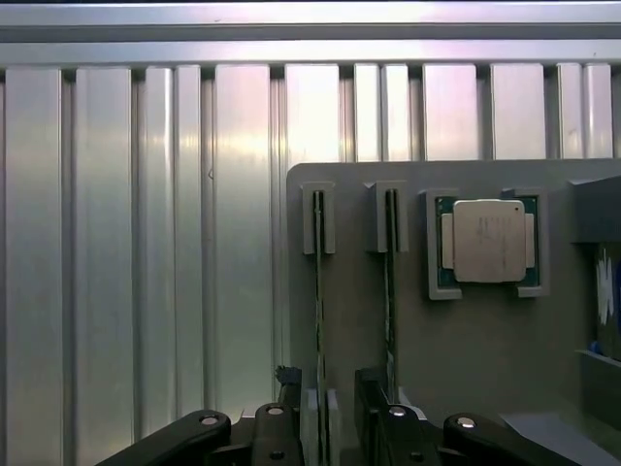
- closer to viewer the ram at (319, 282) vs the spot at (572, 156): The ram at (319, 282)
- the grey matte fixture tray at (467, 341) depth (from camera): 20.9 cm
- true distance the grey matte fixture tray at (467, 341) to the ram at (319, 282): 9.0 cm
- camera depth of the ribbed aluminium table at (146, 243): 21.6 cm
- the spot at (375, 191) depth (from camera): 19.4 cm
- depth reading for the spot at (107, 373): 21.3 cm
